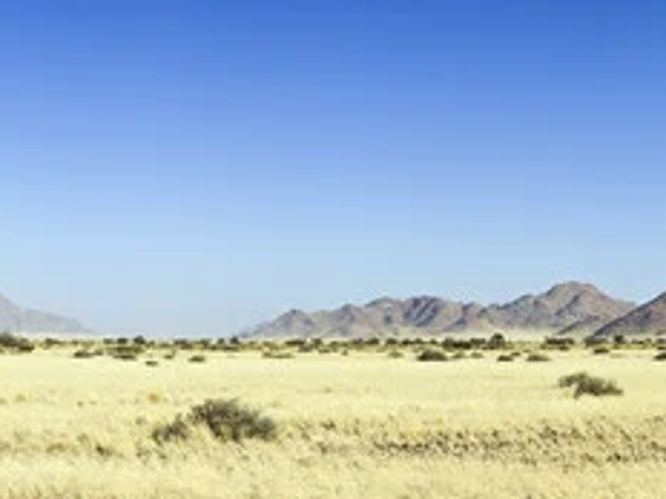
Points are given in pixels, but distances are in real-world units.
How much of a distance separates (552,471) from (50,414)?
16.3 metres

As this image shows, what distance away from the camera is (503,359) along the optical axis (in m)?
69.3

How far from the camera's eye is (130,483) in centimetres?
1728

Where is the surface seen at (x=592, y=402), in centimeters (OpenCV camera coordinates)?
(614, 362, 3284)

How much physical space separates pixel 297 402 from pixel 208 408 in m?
8.85

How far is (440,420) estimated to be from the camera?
28029 millimetres

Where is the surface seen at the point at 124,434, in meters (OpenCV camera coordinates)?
(-3.55, 3.28, 25.88)

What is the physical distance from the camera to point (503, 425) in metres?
26.5

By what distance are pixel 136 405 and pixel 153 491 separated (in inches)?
739

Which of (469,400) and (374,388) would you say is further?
(374,388)

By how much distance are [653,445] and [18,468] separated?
976 cm

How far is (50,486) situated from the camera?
1705 cm

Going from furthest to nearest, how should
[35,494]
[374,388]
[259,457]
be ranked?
[374,388] > [259,457] > [35,494]

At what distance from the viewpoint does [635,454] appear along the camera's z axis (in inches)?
844

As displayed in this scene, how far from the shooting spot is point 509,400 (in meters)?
35.3

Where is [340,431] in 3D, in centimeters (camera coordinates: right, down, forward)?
(21, 344, 2697)

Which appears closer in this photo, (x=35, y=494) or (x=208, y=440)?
(x=35, y=494)

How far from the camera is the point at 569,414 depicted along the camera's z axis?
29.0 metres

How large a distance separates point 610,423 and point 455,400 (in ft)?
30.6

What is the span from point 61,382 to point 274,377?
7678 millimetres

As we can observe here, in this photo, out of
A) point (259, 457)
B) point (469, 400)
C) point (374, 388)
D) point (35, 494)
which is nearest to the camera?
point (35, 494)

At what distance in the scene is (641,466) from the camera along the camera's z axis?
18995 millimetres
